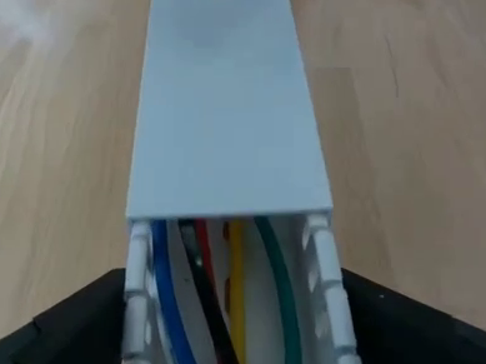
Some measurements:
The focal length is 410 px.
<question>how far the white cover located at [224, 100] from gripper fingers
A. 0.051 metres
B. 0.084 metres
C. 0.136 metres</question>
<answer>A</answer>
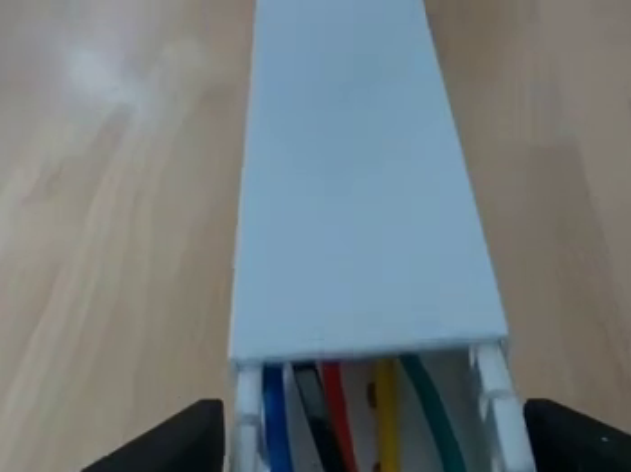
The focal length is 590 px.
<question>how far the white slotted strip located at [365, 175] from gripper fingers
A. 0.030 metres
B. 0.054 metres
C. 0.100 metres</question>
<answer>B</answer>
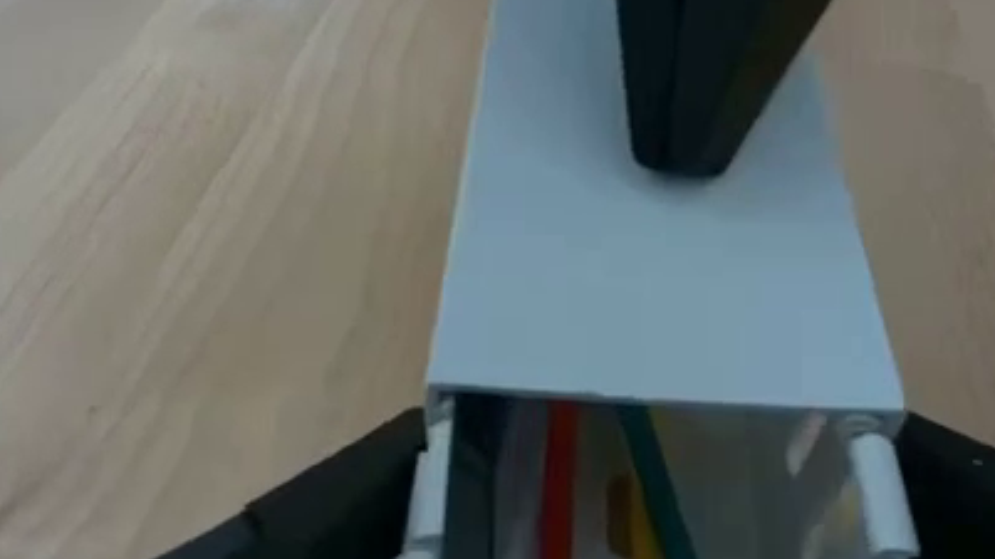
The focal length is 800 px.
<question>how far the flat white cover located at [659, 258] from gripper fingers
A. 0.050 metres
B. 0.030 metres
C. 0.141 metres
D. 0.084 metres</question>
<answer>B</answer>
